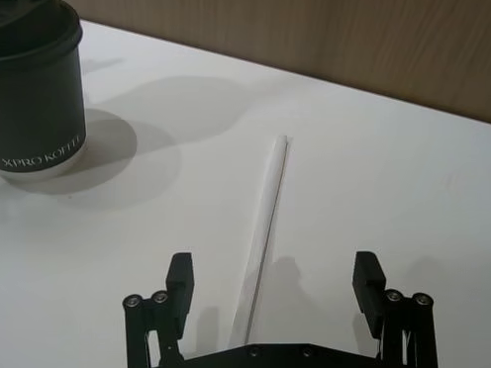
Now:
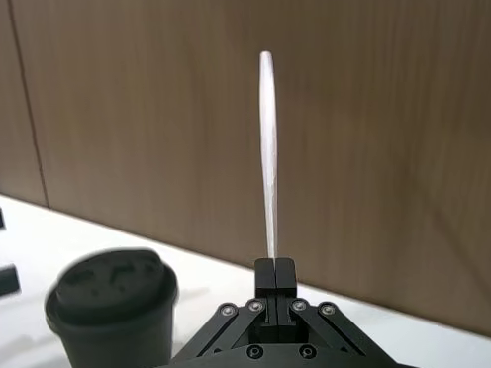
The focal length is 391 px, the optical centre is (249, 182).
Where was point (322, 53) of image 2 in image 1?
out of view
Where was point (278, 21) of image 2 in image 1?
out of view
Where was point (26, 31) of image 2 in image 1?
out of view
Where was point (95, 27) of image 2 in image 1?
out of view
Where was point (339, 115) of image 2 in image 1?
out of view
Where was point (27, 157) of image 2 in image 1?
out of view
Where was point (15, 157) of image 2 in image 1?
out of view
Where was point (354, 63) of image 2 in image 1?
out of view
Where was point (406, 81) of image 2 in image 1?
out of view
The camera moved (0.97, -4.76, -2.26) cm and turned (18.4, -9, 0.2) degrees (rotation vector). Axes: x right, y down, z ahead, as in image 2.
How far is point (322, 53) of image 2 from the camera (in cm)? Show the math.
Same point in image 1: out of view, so can't triangulate
Depth by eye: about 34.7 cm
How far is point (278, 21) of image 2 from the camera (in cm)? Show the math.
Same point in image 1: out of view, so can't triangulate
Depth by eye: about 35.2 cm
